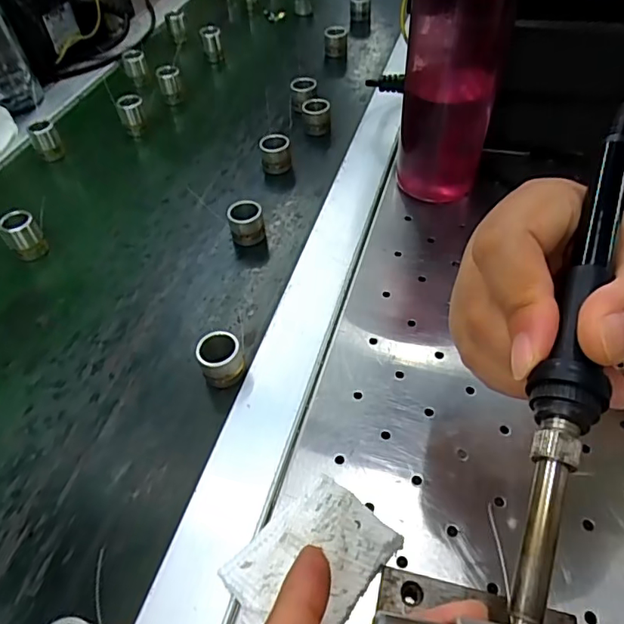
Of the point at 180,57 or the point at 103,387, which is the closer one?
the point at 103,387

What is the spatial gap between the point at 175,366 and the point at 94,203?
0.685ft

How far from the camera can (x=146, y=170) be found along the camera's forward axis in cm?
48.2

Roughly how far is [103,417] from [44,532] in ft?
0.212

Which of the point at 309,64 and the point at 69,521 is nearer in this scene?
the point at 69,521

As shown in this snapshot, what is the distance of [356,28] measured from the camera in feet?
2.362

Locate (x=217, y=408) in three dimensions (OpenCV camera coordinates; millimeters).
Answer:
(-52, 54, 295)

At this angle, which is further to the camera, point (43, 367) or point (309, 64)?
point (309, 64)

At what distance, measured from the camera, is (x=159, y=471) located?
10.64 inches

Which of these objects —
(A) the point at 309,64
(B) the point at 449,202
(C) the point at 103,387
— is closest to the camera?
(C) the point at 103,387

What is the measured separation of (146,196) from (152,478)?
0.869 ft

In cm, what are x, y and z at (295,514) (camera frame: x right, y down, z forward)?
(-0.8, 9.4, 24.4)

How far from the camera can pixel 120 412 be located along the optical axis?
0.987ft

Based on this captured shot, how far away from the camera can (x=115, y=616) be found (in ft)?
0.748

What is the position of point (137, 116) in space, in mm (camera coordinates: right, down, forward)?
(-164, -183, 496)

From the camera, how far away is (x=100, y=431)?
0.293 metres

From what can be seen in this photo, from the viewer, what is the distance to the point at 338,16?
2.417ft

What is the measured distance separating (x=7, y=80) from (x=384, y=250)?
1.464ft

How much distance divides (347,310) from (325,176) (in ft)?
0.497

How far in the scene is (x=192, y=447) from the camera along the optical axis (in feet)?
0.909

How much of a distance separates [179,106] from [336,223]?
274 millimetres

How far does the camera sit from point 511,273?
166 mm

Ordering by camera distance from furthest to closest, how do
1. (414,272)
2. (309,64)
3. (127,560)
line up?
(309,64) → (414,272) → (127,560)
